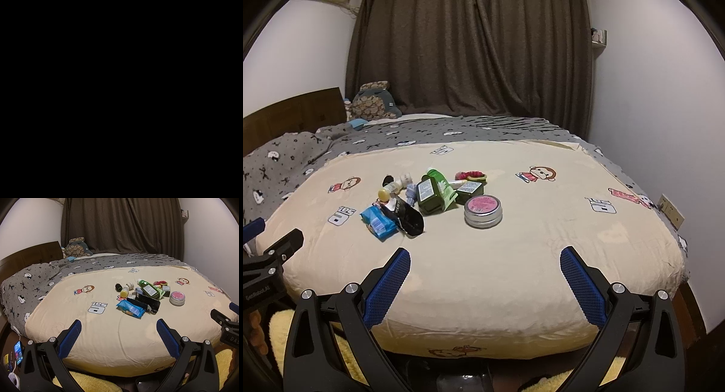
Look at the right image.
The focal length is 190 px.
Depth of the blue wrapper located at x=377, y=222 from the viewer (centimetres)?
About 29.4 centimetres

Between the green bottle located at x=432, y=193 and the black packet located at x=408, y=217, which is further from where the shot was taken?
The green bottle

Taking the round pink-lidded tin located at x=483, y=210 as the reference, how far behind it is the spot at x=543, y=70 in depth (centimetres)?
About 107.2 centimetres

